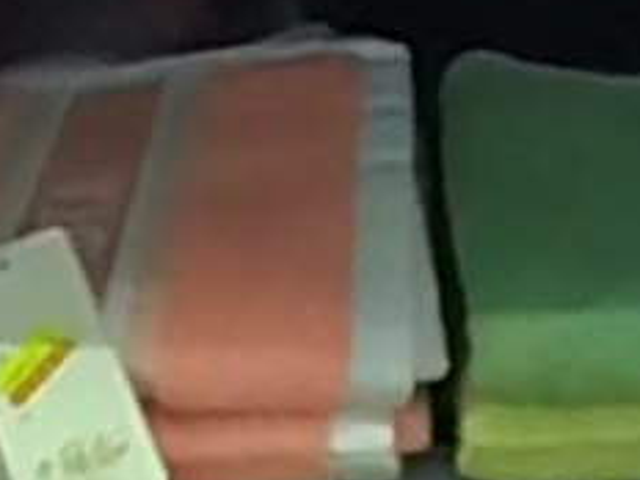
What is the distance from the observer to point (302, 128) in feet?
1.980

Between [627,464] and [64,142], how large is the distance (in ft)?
0.672

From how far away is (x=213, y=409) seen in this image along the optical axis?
0.530 meters

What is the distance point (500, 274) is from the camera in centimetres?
53.2

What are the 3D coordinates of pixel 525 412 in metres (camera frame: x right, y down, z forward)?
(0.055, 0.047, 0.531)

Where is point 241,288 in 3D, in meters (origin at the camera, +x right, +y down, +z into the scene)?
(-0.021, 0.013, 0.546)

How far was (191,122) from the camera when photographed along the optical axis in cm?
61.1

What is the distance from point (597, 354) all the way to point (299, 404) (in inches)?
3.25

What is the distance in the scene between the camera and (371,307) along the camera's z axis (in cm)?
53.5

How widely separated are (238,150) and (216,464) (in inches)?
4.24

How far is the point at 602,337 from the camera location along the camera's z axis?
0.504m

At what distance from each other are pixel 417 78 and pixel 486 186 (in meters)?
0.072

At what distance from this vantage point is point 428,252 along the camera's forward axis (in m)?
0.551

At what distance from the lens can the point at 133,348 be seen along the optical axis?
1.730ft

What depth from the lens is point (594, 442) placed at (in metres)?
0.533

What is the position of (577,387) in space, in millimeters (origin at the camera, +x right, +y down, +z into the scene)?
(67, 39, 513)

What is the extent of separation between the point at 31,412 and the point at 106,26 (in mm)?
276
